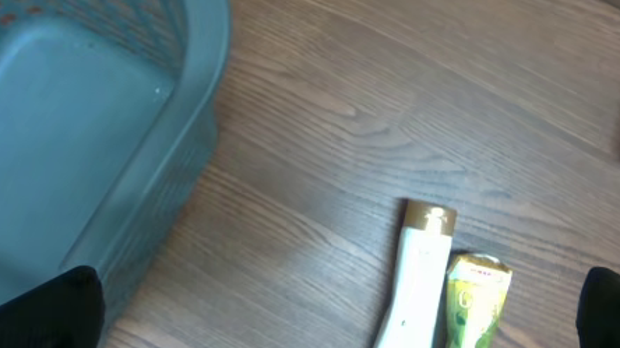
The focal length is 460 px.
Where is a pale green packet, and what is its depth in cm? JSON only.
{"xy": [478, 283], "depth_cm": 41.7}
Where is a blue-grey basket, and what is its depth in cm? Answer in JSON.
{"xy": [77, 143], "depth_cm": 43.9}
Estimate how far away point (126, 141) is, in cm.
44.1
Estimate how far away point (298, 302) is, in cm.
44.3
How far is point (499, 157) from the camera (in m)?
0.480
